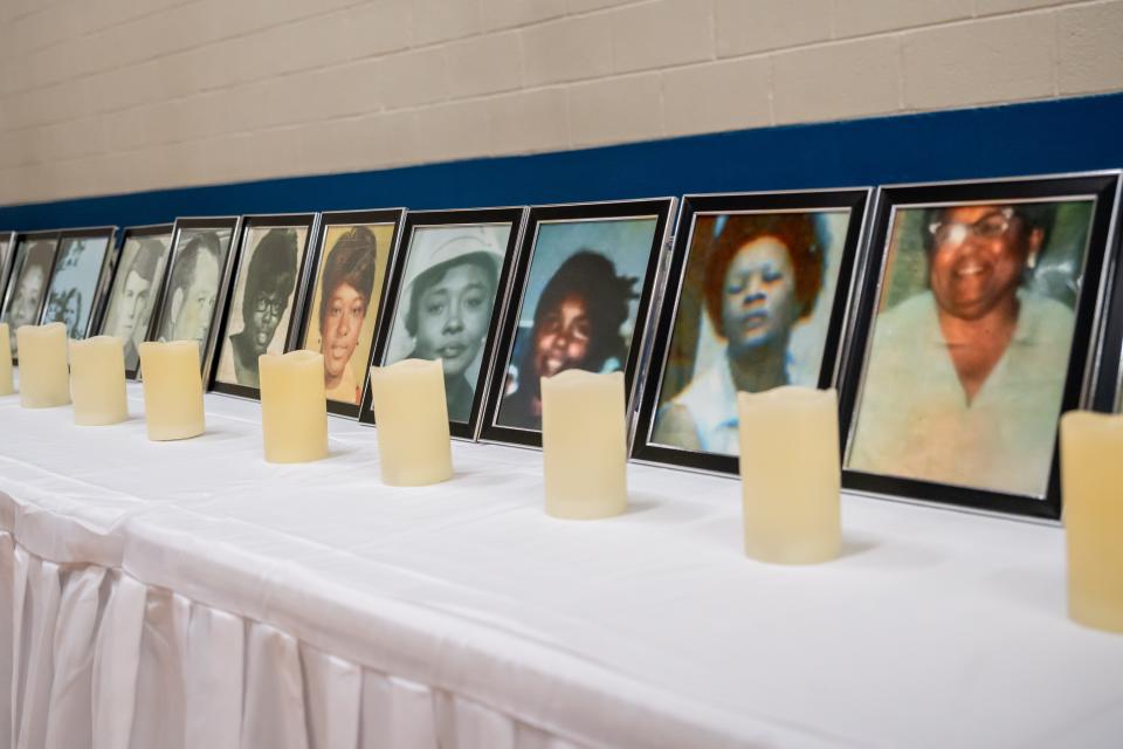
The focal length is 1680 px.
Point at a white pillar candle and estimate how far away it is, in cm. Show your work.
Pixel: (791, 475)
Edge pixels: (786, 389), (796, 562)
Size in the image = sqrt((796 - 786)^2 + (562 - 389)^2) = 173 px
Actual size ≈ 13.6 cm
Depth = focal length * actual size / size in the image = 1680 * 13.6 / 173 = 132.1 cm
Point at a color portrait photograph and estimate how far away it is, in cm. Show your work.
Pixel: (972, 344)
Edge pixels: (930, 480), (1014, 201)
Size in the image = sqrt((1014 - 930)^2 + (480 - 201)^2) = 291 px
Actual size ≈ 25.1 cm
Depth = focal length * actual size / size in the image = 1680 * 25.1 / 291 = 144.9 cm
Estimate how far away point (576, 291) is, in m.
1.76
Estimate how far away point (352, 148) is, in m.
2.44
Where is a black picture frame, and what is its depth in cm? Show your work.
Pixel: (673, 304)
Edge pixels: (633, 461), (825, 190)
Size in the image = sqrt((825 - 633)^2 + (461 - 190)^2) = 332 px
Actual size ≈ 32.0 cm
Depth = focal length * actual size / size in the image = 1680 * 32.0 / 332 = 161.9 cm
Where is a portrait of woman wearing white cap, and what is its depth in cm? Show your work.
Pixel: (448, 304)
Edge pixels: (448, 417), (457, 227)
Size in the image = sqrt((457 - 448)^2 + (417 - 227)^2) = 190 px
Actual size ≈ 21.4 cm
Depth = focal length * actual size / size in the image = 1680 * 21.4 / 190 = 189.2 cm
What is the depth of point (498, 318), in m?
1.82
